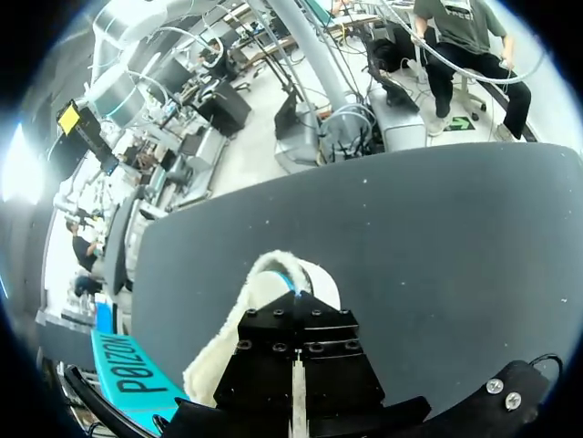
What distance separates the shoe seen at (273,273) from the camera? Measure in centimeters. 13.5 cm
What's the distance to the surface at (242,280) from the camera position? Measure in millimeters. 223 mm
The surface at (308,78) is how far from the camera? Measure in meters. 1.722 m
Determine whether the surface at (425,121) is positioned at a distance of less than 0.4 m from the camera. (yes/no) no
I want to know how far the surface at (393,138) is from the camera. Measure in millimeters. 736 mm
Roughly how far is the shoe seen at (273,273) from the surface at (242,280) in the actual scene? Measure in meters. 0.107 m
